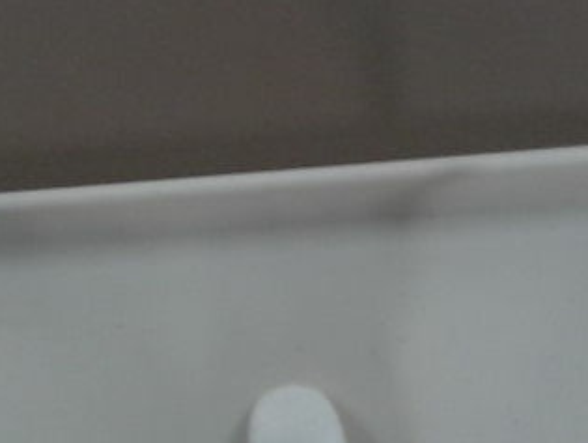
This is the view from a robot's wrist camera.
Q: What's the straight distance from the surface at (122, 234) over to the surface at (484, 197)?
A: 0.068 m
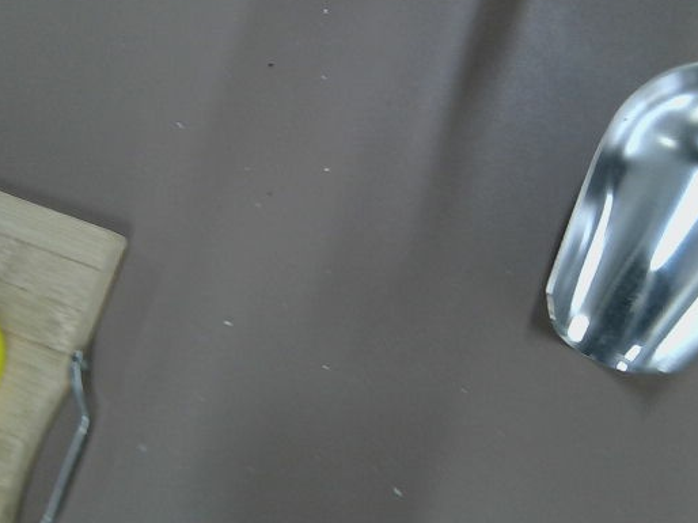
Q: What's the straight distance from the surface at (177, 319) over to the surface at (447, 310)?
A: 0.140 m
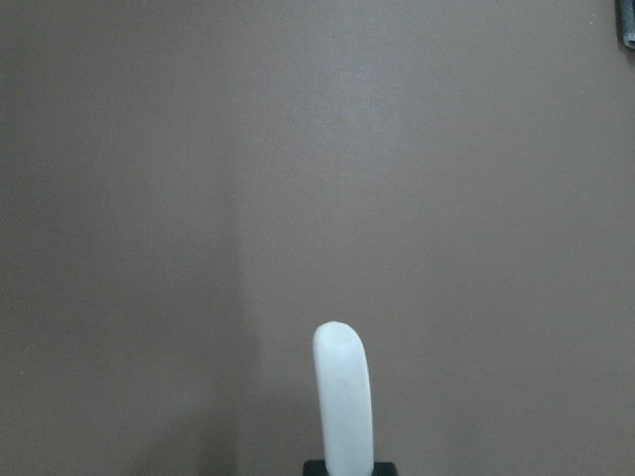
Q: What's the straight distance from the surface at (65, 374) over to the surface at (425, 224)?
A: 0.194 m
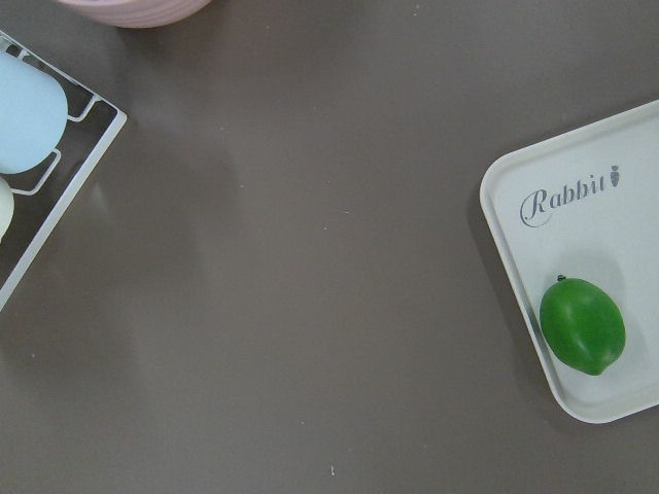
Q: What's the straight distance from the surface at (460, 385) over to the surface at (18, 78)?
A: 0.377 m
